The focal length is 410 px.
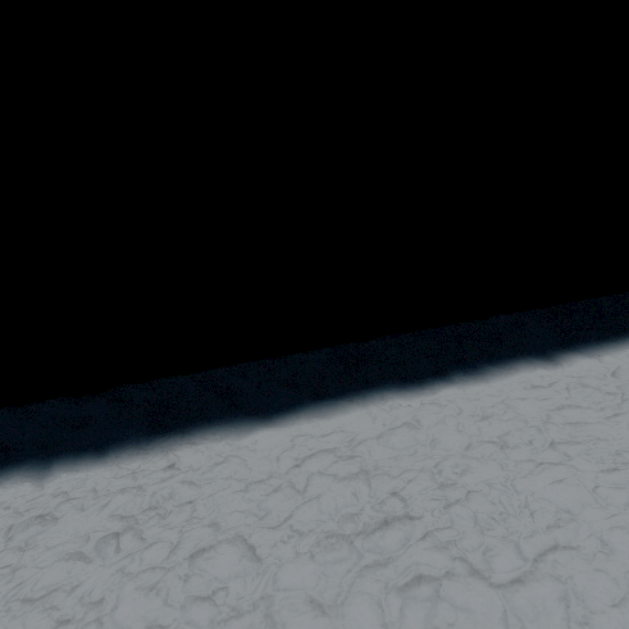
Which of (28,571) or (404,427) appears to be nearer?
(28,571)

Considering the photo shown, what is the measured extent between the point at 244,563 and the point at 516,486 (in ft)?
2.14

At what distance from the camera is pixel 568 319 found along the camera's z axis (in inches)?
79.4

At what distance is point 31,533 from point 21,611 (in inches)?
10.8

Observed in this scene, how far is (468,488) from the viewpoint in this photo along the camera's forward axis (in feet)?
3.28

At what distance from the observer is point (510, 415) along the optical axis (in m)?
1.32

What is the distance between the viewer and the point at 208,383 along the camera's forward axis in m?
1.91

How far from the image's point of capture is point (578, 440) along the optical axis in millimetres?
1135

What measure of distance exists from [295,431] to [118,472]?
575 millimetres

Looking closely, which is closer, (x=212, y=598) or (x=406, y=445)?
(x=212, y=598)

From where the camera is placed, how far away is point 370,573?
84cm

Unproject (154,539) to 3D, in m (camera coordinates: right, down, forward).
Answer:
(-0.38, 0.54, 1.06)

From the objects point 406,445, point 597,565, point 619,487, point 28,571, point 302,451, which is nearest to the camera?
point 597,565

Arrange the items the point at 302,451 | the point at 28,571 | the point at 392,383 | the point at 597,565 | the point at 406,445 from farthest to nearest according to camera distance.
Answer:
the point at 392,383 → the point at 302,451 → the point at 406,445 → the point at 28,571 → the point at 597,565

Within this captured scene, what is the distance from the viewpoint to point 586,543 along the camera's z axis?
82 cm

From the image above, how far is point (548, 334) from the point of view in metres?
1.89

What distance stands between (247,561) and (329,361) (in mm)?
1064

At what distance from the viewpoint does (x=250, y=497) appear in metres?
1.14

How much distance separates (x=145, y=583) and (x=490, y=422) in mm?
1000

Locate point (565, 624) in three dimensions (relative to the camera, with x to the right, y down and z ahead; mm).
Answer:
(426, 522, 680)

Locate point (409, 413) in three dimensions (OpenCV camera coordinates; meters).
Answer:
(0.34, 0.35, 1.44)

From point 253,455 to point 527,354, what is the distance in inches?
48.4

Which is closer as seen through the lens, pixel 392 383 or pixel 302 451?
pixel 302 451
